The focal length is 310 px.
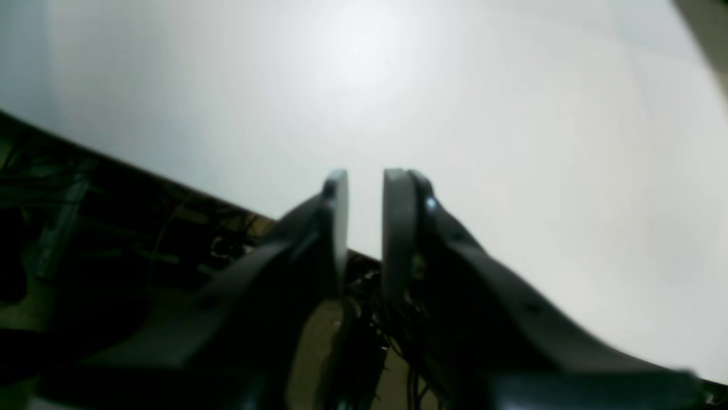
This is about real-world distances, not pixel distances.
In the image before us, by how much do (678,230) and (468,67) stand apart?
19.8 centimetres

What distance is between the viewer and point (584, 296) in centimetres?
21.0

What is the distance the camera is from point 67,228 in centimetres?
76.1

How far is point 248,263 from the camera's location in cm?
7.4

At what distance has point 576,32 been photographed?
0.216 metres

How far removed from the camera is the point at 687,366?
221mm

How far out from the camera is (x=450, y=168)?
0.645 ft

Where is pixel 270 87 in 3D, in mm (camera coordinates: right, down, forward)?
(-58, -70, 179)

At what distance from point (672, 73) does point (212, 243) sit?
892 millimetres

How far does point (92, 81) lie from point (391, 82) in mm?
165

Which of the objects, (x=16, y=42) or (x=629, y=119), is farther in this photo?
(x=629, y=119)

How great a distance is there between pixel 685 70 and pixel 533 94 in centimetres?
13.6

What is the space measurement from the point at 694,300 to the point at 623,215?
0.292 ft

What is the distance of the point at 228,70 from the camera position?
0.575 ft

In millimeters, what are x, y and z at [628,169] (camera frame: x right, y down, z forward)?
(185, -28, 220)

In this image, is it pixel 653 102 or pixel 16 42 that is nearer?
pixel 16 42

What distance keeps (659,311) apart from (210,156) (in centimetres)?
31.9

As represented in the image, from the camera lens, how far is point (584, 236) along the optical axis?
21.2cm

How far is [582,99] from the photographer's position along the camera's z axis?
0.706 ft

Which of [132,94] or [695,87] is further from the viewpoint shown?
[695,87]

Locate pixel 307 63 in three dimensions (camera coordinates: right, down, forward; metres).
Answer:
(-0.037, -0.086, 0.183)
